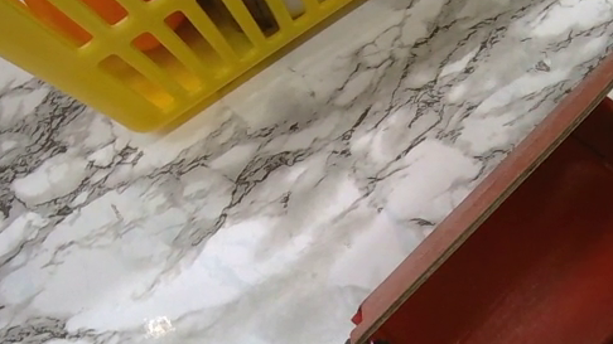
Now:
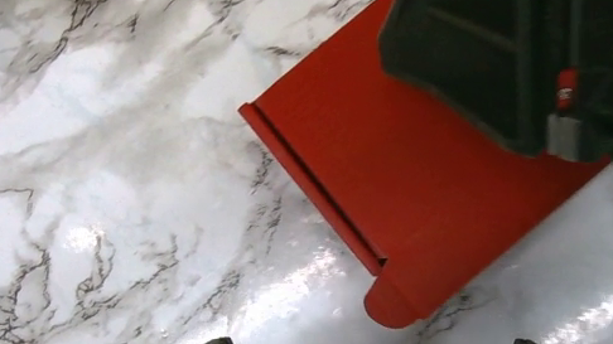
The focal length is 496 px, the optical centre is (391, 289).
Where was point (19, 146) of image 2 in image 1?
[177, 313]
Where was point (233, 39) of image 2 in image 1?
[378, 212]
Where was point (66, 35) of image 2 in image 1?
[225, 212]
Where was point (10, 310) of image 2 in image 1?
out of view
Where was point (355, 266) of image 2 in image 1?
out of view
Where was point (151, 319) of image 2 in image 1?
out of view
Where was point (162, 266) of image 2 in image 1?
out of view
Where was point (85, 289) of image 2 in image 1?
out of view
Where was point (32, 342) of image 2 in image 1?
out of view
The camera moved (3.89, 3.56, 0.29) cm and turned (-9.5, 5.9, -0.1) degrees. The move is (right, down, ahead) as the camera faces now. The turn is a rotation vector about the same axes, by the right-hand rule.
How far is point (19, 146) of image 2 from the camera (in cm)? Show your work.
Same point in image 1: (177, 313)
Lens distortion: small
Corrected for the turn = (177, 313) rotated by (9.5, -5.9, 0.1) degrees = (112, 229)
Disparity in x = 112 - 19 = 93 px
Pixels from centre = 112 - 391 = -279 px
Depth = (focal length × move right - pixels from centre × move ahead) / disparity = (496 × 3.89 - (-279) × 0.29) / 93 = (1929.44 - (-80.91)) / 93 = 2010.35 / 93 = 21.6 cm
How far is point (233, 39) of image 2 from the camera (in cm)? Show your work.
Same point in image 1: (378, 212)
Lens distortion: small
Corrected for the turn = (378, 212) rotated by (9.5, -5.9, 0.1) degrees = (325, 124)
Disparity in x = 325 - 233 = 92 px
Pixels from centre = 325 - 391 = -66 px
Depth = (focal length × move right - pixels from centre × move ahead) / disparity = (496 × 3.89 - (-66) × 0.29) / 92 = (1929.44 - (-19.14)) / 92 = 1948.58 / 92 = 21.2 cm
